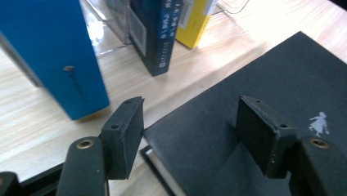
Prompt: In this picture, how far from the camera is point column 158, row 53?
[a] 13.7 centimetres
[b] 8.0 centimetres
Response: a

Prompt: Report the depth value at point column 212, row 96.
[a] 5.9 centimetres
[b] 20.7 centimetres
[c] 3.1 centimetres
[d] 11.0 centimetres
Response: d

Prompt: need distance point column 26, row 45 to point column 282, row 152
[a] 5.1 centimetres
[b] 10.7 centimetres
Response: b

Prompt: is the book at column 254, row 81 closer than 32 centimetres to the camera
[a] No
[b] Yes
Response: b

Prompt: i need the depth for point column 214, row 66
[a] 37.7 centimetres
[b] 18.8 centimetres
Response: b

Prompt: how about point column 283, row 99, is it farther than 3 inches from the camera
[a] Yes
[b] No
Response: a

